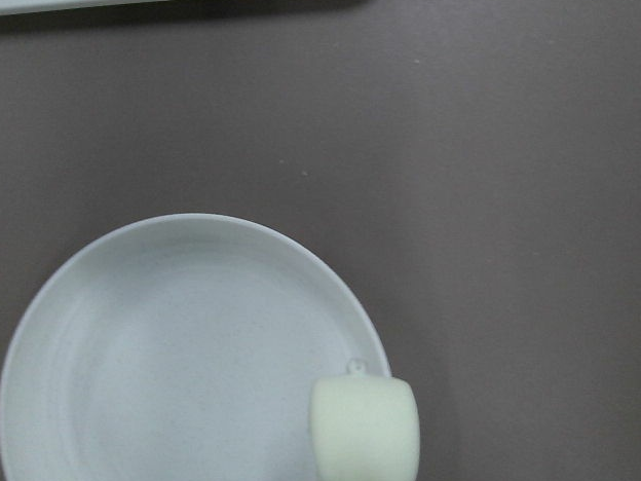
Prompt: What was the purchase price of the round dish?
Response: The photo cannot show this.

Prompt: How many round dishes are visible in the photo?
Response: One.

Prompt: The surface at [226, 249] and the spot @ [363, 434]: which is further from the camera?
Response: The surface at [226, 249] is the more distant one.

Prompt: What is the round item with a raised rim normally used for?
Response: Holding or serving food.

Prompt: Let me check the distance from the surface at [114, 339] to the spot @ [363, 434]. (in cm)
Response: My estimate is 15.8cm.

